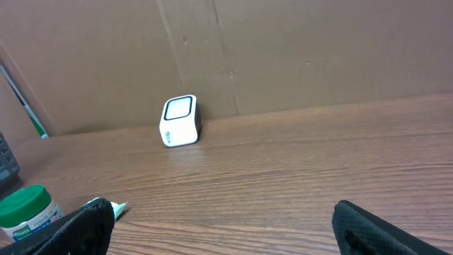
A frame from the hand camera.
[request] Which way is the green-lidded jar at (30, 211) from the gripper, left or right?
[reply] left
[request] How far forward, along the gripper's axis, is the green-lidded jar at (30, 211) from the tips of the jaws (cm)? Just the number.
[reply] 17.5
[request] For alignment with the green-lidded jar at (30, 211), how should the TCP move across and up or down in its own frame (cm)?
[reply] left by 28.2 / down by 17.7
